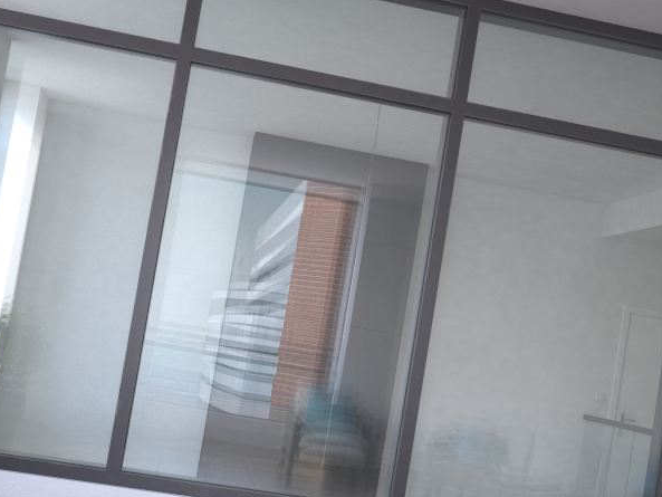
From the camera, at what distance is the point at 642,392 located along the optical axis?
4519 mm

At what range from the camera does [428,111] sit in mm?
4488

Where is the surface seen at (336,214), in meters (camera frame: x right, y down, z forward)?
(0.02, -0.15, 4.39)

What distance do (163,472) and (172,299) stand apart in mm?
742

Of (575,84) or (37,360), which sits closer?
(37,360)

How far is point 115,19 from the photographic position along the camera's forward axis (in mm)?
4324

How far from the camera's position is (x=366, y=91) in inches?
174

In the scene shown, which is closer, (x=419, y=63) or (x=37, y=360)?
(x=37, y=360)

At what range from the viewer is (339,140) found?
14.5ft

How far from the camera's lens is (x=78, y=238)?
166 inches

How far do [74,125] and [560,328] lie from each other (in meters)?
2.33

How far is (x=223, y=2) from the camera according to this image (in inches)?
173

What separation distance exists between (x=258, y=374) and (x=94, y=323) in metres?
0.73

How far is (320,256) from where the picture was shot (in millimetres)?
4367

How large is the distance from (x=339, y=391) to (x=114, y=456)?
1.00 m

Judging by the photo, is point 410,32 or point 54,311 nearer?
point 54,311

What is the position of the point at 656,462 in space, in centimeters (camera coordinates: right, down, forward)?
(149, 98, 450)

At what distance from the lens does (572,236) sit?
4.54 meters

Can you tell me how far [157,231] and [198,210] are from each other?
0.20m

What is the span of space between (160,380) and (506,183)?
1.77 m

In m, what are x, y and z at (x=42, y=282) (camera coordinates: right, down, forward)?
(-1.22, 0.14, 4.19)
